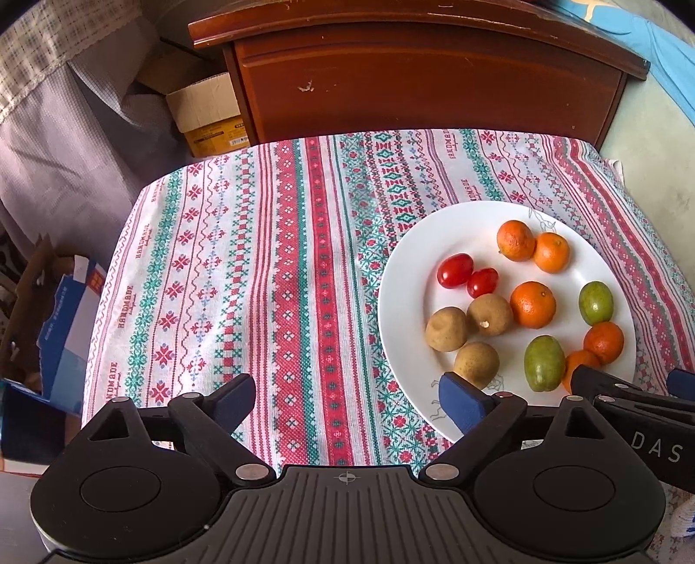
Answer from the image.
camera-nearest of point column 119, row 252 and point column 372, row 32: point column 372, row 32
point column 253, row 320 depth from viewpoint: 217 mm
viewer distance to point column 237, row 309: 219 mm
